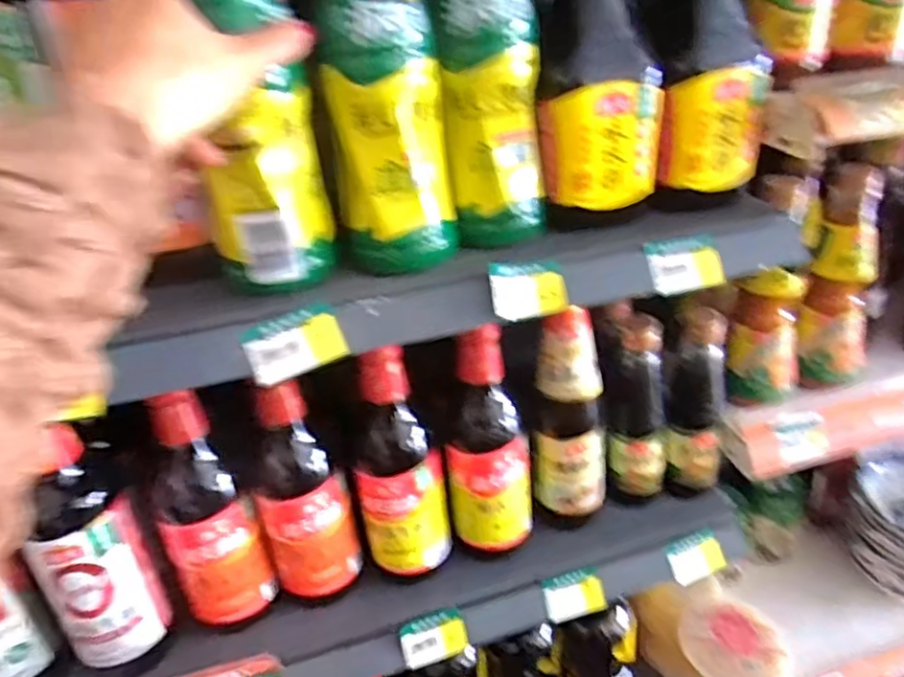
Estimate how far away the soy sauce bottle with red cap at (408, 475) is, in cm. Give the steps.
Opposite edges: (381, 348), (413, 578)
True span ≈ 19.1 cm
Span in pixels = √((413 - 381)² + (578 - 348)²) = 232 px
Focal length ≈ 630 px
Distance = focal length × true span / span in pixels = 630 × 19.1 / 232 = 51.9 cm
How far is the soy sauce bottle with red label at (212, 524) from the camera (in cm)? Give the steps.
Opposite edges: (158, 396), (245, 623)
True span ≈ 18.3 cm
Span in pixels = √((245 - 158)² + (623 - 396)²) = 243 px
Distance = focal length × true span / span in pixels = 630 × 18.3 / 243 = 47.4 cm
